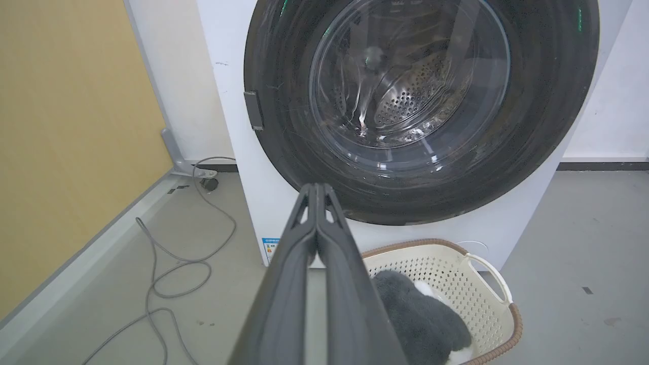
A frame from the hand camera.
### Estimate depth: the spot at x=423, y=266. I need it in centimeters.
58.2 centimeters

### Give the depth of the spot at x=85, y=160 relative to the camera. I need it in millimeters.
709 millimeters

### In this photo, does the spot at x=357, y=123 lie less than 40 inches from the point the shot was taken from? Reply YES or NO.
YES

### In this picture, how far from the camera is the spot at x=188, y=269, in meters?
0.726 meters

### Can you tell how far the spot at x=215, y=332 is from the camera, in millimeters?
570 millimeters

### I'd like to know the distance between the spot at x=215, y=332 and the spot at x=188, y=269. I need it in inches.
9.2 inches

